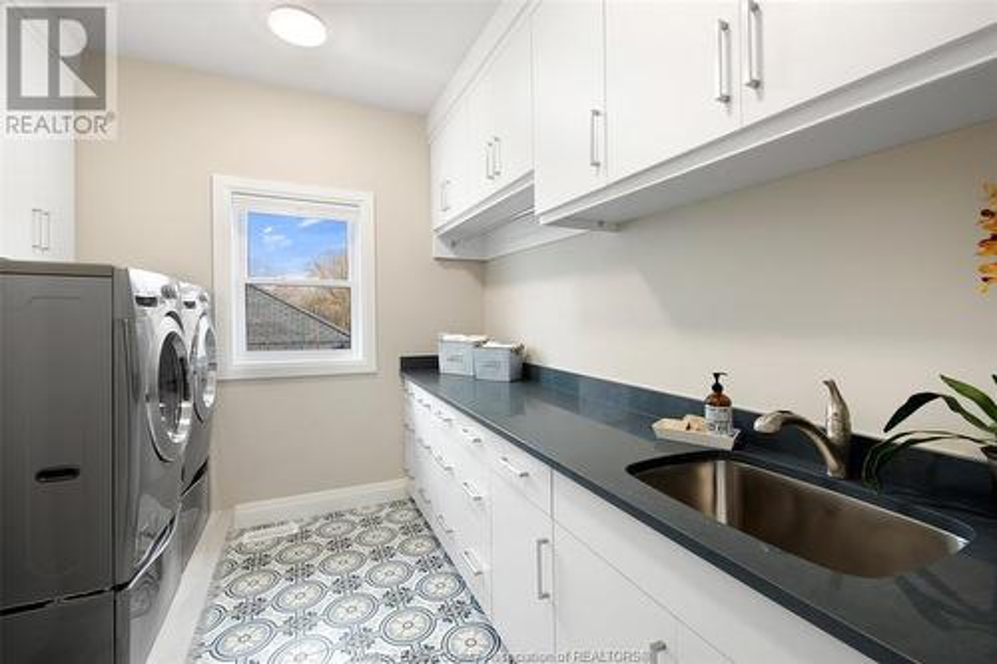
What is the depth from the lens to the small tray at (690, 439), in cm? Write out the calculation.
Edge pixels: (654, 434), (738, 436)
Real span parallel to the image plane ~ 24.6 cm
Span in pixels = sqrt((738 - 654)**2 + (436 - 434)**2) = 84 px
Focal length ~ 440 px
Distance = focal length * real span / span in pixels = 440 * 24.6 / 84 = 128.9 cm
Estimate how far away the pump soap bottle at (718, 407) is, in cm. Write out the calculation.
Edge pixels: (717, 372), (719, 433)
Real span parallel to the image plane ~ 18.0 cm
Span in pixels = sqrt((719 - 717)**2 + (433 - 372)**2) = 61 px
Distance = focal length * real span / span in pixels = 440 * 18.0 / 61 = 129.8 cm
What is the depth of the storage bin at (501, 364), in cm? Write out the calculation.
Edge pixels: (473, 360), (524, 360)
Real span parallel to the image plane ~ 28.7 cm
Span in pixels = 524 - 473 = 51 px
Distance = focal length * real span / span in pixels = 440 * 28.7 / 51 = 247.6 cm
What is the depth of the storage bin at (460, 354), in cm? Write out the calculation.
Edge pixels: (438, 339), (487, 339)
Real span parallel to the image plane ~ 30.7 cm
Span in pixels = 487 - 438 = 49 px
Distance = focal length * real span / span in pixels = 440 * 30.7 / 49 = 275.7 cm
